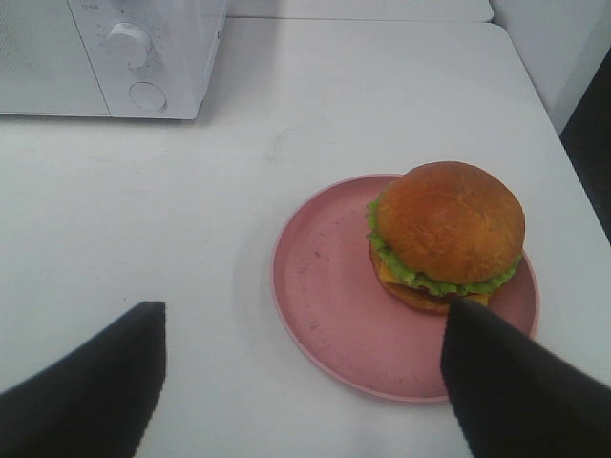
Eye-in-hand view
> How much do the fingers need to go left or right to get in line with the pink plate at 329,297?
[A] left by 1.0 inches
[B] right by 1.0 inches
[B]
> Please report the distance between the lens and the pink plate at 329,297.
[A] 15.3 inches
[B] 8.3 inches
[A]
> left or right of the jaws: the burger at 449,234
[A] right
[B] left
[A]
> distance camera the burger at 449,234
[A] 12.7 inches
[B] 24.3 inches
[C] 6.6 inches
[A]
